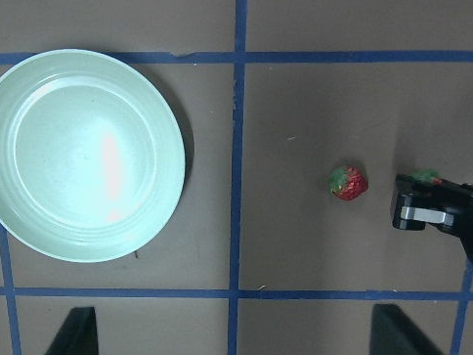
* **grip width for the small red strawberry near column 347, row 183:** 3.0 cm
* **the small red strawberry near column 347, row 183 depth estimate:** 41.6 cm
